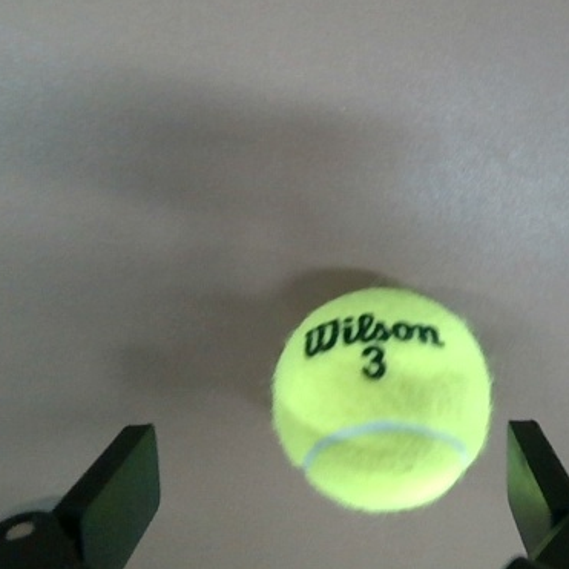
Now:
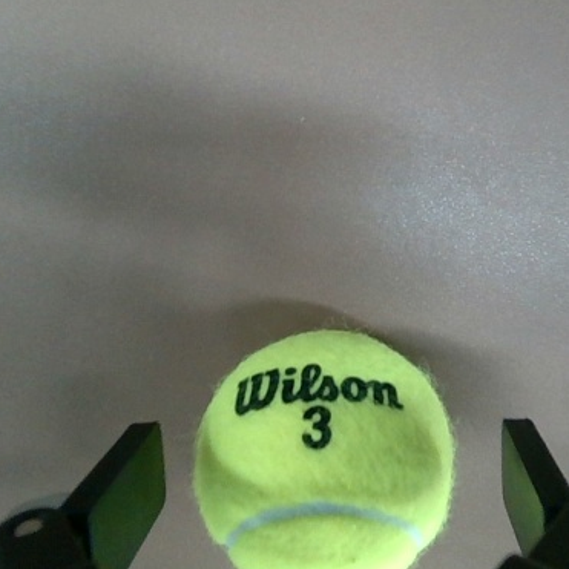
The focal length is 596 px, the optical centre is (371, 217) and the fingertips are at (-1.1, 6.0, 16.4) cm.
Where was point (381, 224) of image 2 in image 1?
[416, 197]
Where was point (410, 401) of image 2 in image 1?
[450, 339]
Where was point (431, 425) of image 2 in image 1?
[470, 359]
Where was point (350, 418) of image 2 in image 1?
[400, 354]
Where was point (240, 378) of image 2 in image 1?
[306, 328]
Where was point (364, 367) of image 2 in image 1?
[410, 313]
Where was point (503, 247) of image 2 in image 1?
[526, 211]
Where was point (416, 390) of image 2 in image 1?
[455, 331]
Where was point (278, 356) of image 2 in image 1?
[337, 309]
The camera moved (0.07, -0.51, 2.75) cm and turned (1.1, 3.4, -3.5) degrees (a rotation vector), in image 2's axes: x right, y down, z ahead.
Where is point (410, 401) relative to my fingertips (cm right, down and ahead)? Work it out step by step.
Same point in image 1: (450, 339)
Lens distortion: small
With the camera's turn undone = (450, 339) rotated by (-1.1, -3.4, 3.5) degrees = (407, 354)
Shift in y = 354 - 401 = -47 px
Pixels from centre = 354 - 217 = 137 px
Depth = (focal length * move down - pixels from centre * move ahead) / shift = (596 * (-0.51) - 137 * 2.75) / (-47) = (-303.96 - 376.75) / (-47) = -680.71 / (-47) = 14.5 cm
Right of the camera = (x - centre x) * depth / focal length = (410 - 371) * 14.5 / 596 = 0.9 cm
Down from the camera = (y - centre y) * depth / focal length = (401 - 217) * 14.5 / 596 = 4.5 cm
Offset = (right, down, depth) - fingertips = (0.9, 4.5, 14.5) - (-1.1, 6.0, 16.4) = (2.0, -1.5, -1.9) cm
Would closing now pinch that exact spot? maybe
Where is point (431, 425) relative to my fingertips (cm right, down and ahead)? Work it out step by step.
Same point in image 1: (470, 359)
Lens distortion: small
With the camera's turn undone = (470, 359) rotated by (-1.1, -3.4, 3.5) degrees = (425, 375)
Shift in y = 375 - 425 = -50 px
Pixels from centre = 375 - 217 = 158 px
Depth = (focal length * move down - pixels from centre * move ahead) / shift = (596 * (-0.51) - 158 * 2.75) / (-50) = (-303.96 - 434.5) / (-50) = -738.46 / (-50) = 14.8 cm
Right of the camera = (x - centre x) * depth / focal length = (431 - 371) * 14.8 / 596 = 1.5 cm
Down from the camera = (y - centre y) * depth / focal length = (425 - 217) * 14.8 / 596 = 5.2 cm
Offset = (right, down, depth) - fingertips = (1.5, 5.2, 14.8) - (-1.1, 6.0, 16.4) = (2.6, -0.8, -1.6) cm
Would closing now pinch that exact spot? maybe
